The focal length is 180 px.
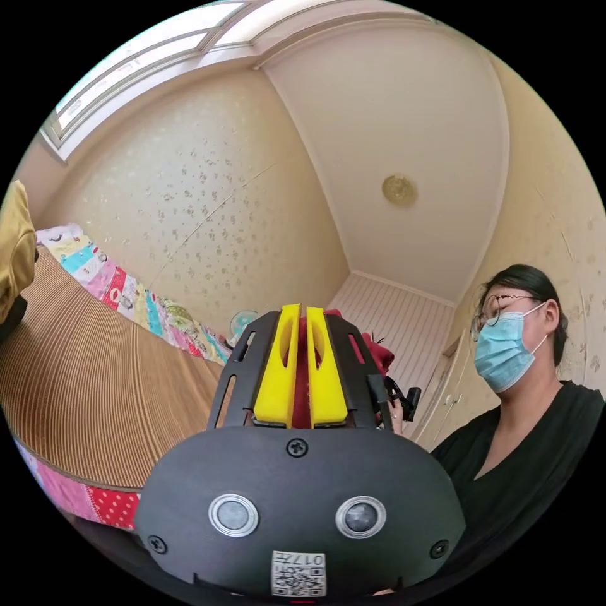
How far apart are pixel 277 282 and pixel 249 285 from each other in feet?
1.646

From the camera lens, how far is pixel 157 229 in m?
1.291

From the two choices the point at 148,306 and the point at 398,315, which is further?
the point at 398,315

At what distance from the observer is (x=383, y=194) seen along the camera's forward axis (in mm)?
2049

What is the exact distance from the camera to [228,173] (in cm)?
154.8

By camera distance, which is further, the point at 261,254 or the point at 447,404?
the point at 261,254

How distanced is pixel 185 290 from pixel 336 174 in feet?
8.529

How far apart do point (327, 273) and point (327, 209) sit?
1.252 metres

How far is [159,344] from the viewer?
86.9 centimetres

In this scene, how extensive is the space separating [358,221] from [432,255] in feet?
4.496

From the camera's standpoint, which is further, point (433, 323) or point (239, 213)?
point (433, 323)

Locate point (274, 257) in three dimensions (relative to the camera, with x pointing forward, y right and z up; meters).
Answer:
(2.517, -0.438, 0.769)

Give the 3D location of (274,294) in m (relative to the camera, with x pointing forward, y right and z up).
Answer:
(2.780, -0.473, 0.244)

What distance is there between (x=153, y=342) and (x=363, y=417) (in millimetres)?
1215

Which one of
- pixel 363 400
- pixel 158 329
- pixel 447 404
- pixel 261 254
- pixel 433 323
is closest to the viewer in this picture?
pixel 363 400

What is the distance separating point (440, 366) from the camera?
259.1cm

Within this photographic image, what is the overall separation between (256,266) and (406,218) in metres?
2.280

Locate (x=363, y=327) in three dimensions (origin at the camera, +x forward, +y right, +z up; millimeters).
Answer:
(3454, 1186, -348)

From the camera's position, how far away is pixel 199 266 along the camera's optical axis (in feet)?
5.870

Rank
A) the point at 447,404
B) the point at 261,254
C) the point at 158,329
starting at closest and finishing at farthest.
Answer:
the point at 158,329 < the point at 447,404 < the point at 261,254

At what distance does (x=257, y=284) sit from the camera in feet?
8.161

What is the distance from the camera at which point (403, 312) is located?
10.936 ft

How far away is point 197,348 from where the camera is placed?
132.4cm
